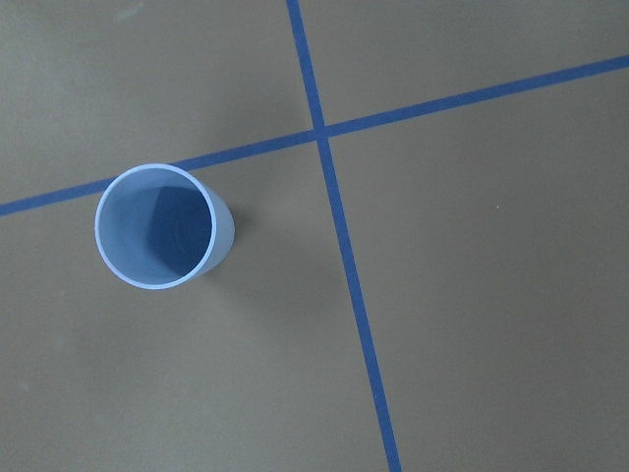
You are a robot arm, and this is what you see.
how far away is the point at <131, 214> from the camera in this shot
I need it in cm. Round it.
around 32 cm
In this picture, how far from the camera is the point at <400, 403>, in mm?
around 388 mm
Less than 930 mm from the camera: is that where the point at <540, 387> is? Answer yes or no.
yes
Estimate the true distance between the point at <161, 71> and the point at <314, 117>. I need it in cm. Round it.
around 14 cm
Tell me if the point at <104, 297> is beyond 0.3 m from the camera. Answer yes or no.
yes
